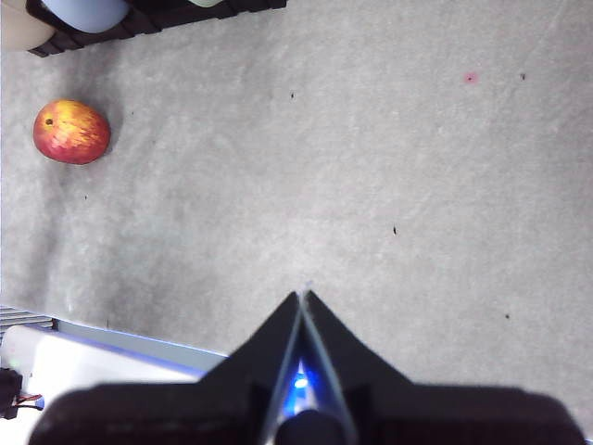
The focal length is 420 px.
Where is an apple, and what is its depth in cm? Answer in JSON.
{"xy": [71, 131], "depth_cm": 46.3}
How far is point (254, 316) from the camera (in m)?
0.400
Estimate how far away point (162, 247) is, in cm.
46.0
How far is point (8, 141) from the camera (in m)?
0.611
